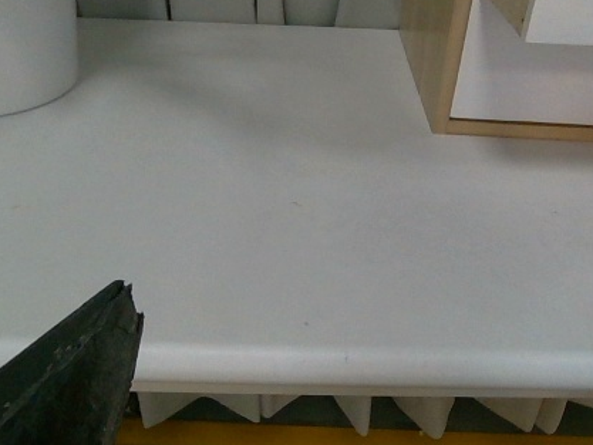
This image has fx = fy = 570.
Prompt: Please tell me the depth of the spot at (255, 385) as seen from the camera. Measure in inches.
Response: 10.8 inches.

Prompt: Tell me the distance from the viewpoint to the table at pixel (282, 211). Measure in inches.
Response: 14.3 inches.

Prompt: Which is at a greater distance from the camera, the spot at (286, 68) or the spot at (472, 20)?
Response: The spot at (286, 68).

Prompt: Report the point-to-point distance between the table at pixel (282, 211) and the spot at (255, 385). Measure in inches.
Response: 4.8 inches.

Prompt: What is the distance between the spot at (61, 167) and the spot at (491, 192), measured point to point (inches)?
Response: 11.8 inches.

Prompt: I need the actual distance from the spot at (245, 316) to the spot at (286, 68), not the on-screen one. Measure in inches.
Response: 13.1 inches.

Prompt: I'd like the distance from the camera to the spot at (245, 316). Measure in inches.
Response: 11.4 inches.

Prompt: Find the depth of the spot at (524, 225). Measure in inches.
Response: 14.0 inches.

